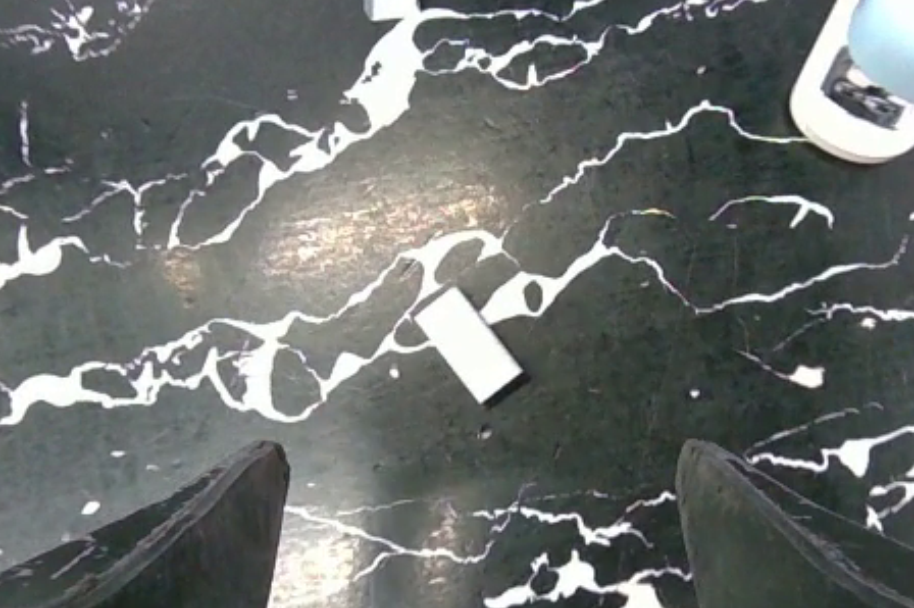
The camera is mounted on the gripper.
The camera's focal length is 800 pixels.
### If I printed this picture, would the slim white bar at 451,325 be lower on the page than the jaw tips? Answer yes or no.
No.

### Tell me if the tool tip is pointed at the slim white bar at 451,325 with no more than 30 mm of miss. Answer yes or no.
Yes.

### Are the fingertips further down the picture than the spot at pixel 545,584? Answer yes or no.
No.

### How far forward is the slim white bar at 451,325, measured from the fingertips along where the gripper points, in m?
Roughly 0.046 m.

